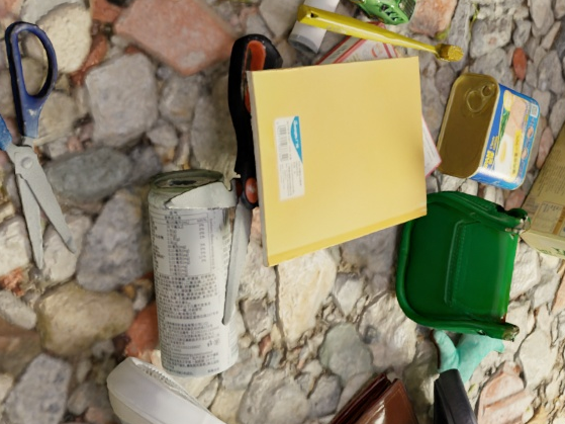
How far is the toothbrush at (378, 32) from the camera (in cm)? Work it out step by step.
Opposite edges: (296, 12), (463, 55)
Actual size parallel to the image plane ≈ 14.6 cm
Apparent size = √((463 − 296)² + (55 − 12)²) = 172 px
Focal length ≈ 930 px
Depth = focal length × actual size ÷ apparent size = 930 × 14.6 ÷ 172 = 78.9 cm
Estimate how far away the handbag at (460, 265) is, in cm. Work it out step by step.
Opposite edges: (460, 191), (460, 333)
Actual size parallel to the image plane ≈ 13.1 cm
Apparent size = 333 − 191 = 142 px
Depth = focal length × actual size ÷ apparent size = 930 × 13.1 ÷ 142 = 85.8 cm
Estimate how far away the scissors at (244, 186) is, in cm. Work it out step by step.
Opposite edges: (273, 44), (222, 318)
Actual size parallel to the image plane ≈ 21.0 cm
Apparent size = √((273 − 222)² + (318 − 44)²) = 279 px
Depth = focal length × actual size ÷ apparent size = 930 × 21.0 ÷ 279 = 70.0 cm
